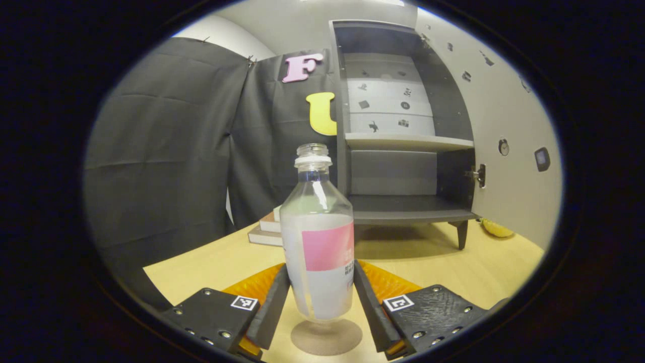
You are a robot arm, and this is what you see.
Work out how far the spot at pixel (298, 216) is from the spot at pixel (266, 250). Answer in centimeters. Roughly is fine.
42 centimeters.
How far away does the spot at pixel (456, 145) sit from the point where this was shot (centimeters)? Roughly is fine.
31 centimeters.
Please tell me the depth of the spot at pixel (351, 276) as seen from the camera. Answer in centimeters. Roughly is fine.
12 centimeters.
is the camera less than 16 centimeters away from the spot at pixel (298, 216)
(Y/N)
Y.
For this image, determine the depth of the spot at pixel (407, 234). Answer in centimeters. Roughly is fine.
49 centimeters.
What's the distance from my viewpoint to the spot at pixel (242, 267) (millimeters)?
329 millimeters.
